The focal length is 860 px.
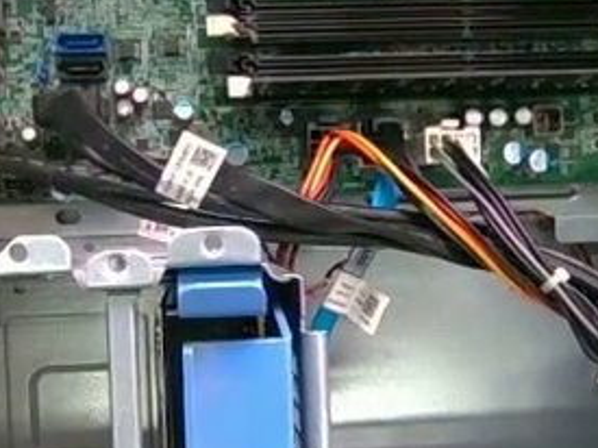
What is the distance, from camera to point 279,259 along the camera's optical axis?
252 millimetres

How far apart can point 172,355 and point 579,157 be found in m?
0.20

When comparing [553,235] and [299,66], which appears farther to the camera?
[553,235]

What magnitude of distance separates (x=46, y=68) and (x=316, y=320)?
4.94 inches

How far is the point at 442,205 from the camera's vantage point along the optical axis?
25.6 centimetres

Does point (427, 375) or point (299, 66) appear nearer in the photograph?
point (299, 66)

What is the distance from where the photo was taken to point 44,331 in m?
0.31

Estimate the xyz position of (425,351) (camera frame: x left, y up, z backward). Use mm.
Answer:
(-47, -48, -327)

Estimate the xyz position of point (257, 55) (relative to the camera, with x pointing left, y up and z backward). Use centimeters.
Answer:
(1.4, 5.7, -29.5)

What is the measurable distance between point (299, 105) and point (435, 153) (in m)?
0.05

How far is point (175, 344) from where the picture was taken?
163 mm

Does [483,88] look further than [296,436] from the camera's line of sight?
Yes

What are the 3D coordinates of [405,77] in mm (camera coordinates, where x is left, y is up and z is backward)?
(-33, 46, -274)

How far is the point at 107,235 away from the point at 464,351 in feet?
0.46

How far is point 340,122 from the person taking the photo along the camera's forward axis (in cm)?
29.8

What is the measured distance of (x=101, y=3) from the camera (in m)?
0.29

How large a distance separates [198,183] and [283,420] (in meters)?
0.09

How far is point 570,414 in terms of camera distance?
334 millimetres

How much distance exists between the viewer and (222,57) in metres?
0.29

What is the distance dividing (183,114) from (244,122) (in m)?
0.02

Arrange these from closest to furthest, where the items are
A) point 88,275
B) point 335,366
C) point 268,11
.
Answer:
point 88,275 < point 268,11 < point 335,366

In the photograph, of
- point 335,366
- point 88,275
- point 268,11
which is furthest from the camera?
point 335,366

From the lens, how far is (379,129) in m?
0.28
